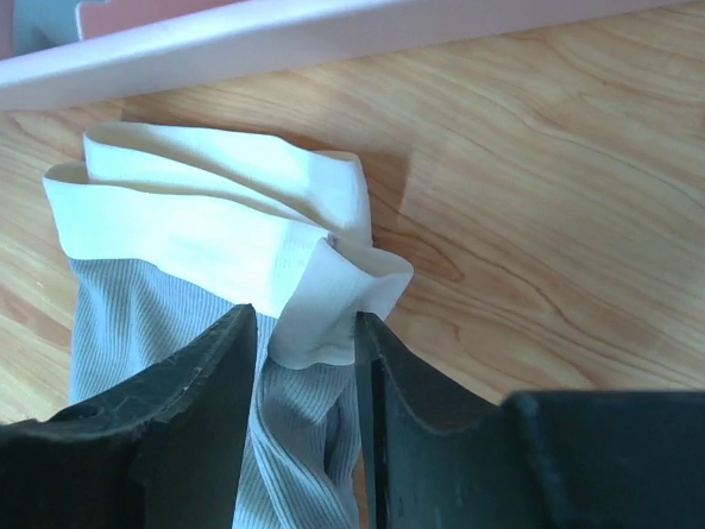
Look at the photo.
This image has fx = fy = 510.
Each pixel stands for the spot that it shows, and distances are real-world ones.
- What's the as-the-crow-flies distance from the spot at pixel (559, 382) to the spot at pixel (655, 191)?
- about 6.3 centimeters
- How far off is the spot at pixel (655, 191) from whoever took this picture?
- about 14.3 centimeters
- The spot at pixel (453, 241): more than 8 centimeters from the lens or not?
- yes
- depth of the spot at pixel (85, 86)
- about 13.1 centimeters
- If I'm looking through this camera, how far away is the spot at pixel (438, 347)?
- about 17.4 centimeters
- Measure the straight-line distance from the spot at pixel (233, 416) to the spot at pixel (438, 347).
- about 8.1 centimeters
